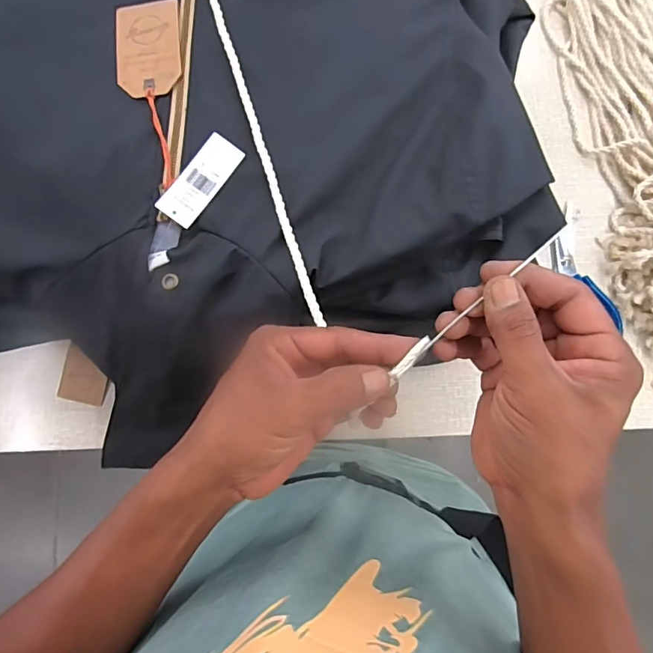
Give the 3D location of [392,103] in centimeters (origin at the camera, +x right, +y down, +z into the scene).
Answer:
(5.7, -19.4, 38.8)

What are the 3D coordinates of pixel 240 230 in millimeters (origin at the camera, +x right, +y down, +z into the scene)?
(-72, -81, 377)

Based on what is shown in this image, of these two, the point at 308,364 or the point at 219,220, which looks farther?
the point at 219,220

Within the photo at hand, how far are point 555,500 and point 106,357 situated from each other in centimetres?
39.0

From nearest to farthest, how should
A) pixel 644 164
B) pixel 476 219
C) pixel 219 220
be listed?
pixel 476 219 < pixel 219 220 < pixel 644 164

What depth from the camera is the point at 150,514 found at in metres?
0.24

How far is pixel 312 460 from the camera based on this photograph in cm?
48.3

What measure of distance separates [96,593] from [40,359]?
39.4cm

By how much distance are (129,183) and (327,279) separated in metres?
0.19

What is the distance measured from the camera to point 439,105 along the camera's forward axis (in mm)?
373

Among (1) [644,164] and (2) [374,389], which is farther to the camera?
(1) [644,164]

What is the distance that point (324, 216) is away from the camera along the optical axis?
369mm

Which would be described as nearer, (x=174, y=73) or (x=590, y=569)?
(x=590, y=569)

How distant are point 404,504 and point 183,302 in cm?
24.5

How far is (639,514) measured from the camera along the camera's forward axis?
3.699 ft

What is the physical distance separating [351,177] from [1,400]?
1.647ft

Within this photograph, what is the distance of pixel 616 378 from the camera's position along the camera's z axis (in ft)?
0.69

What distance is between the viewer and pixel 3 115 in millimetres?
372

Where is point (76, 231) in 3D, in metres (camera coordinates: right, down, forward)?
(-0.206, -0.079, 0.372)

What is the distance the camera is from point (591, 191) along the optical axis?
1.823 ft

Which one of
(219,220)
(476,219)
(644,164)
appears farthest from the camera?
(644,164)

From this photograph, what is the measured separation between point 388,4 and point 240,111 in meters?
0.17

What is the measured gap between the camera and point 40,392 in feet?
1.82
